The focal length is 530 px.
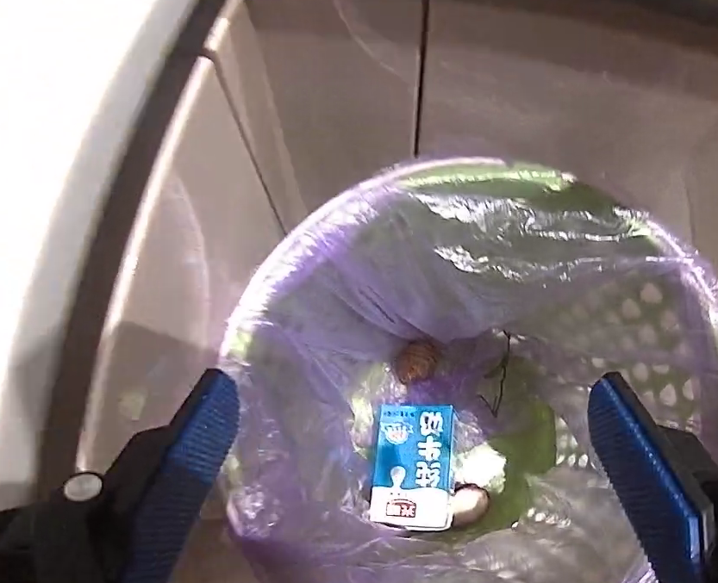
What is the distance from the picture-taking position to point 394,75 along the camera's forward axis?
0.24 metres

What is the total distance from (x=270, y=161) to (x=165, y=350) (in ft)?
0.46

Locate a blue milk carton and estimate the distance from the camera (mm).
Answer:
(414,462), 434 mm

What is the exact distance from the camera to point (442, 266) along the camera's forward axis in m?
0.28

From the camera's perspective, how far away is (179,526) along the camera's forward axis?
8.5cm

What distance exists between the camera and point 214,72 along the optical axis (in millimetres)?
194

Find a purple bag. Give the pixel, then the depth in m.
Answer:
(671, 308), 0.256 m

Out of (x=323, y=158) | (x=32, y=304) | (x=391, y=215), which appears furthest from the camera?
(x=323, y=158)

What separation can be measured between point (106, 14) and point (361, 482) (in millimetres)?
386

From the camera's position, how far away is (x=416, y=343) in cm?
49.0

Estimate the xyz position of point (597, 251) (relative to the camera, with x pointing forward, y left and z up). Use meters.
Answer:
(0.262, -0.127, 0.020)

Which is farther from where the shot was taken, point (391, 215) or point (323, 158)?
point (323, 158)

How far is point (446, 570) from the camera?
30.1cm

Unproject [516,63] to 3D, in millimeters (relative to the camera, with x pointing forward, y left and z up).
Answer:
(217, -70, 103)

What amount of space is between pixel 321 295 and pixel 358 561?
0.15 metres

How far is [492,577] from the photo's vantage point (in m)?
0.30

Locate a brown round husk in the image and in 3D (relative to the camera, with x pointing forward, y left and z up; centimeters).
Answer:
(416,362), at (48.8, -5.3, -6.6)

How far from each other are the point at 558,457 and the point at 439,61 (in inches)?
13.28

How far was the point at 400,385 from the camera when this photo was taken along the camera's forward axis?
48.4cm

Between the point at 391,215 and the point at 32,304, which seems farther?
the point at 391,215
